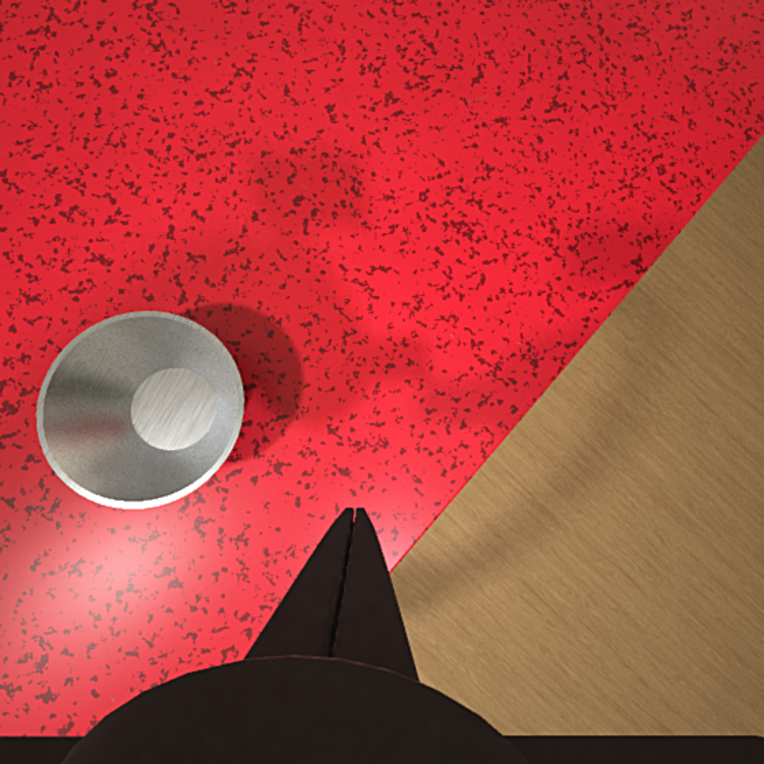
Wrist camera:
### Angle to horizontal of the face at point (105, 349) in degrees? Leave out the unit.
53

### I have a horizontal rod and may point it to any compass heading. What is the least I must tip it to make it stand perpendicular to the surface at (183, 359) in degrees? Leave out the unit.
40

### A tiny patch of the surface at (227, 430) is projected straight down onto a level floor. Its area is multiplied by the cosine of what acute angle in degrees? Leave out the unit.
52

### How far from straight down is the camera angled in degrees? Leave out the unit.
8

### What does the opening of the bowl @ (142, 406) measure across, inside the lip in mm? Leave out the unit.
88

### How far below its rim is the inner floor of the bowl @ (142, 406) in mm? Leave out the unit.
27

